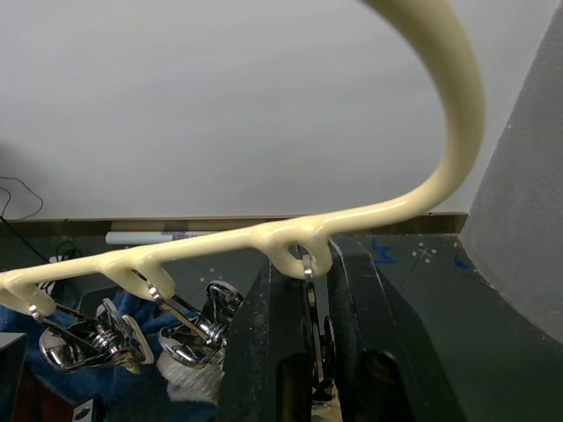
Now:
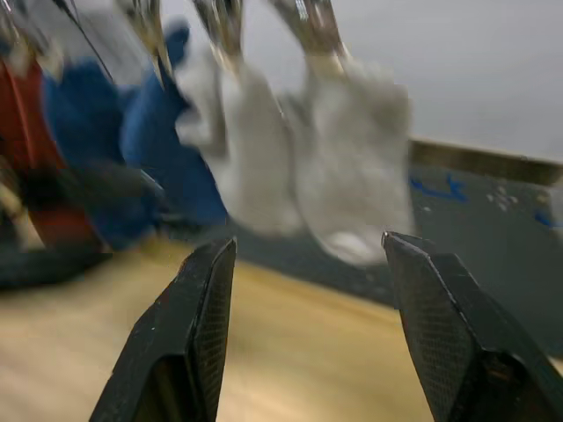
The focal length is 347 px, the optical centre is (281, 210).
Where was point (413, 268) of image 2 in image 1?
on the gripper
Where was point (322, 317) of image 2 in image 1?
out of view
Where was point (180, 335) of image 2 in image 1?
on the gripper
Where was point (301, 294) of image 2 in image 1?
out of view
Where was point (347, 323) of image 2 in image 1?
out of view
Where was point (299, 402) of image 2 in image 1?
out of view
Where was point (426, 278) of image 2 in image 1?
on the gripper
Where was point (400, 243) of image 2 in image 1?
on the gripper
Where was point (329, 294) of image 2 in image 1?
out of view
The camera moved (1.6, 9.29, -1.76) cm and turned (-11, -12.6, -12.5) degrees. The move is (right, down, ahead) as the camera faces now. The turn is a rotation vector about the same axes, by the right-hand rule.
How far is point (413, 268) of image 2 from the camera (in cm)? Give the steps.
Match in image 1: it moves with the camera, so can't triangulate
Estimated depth ~ 8.4 cm
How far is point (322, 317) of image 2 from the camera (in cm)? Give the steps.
Match in image 1: out of view, so can't triangulate
Estimated depth ~ 28.2 cm
